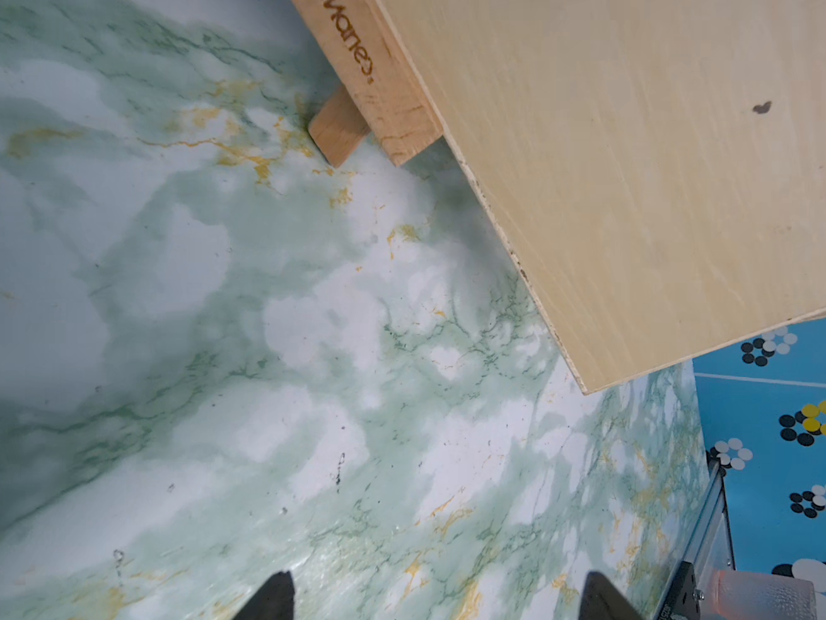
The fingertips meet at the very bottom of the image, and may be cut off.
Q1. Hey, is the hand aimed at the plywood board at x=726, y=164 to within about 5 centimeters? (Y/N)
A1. N

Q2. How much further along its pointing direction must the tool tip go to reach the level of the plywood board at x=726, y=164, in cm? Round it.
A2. 10 centimeters

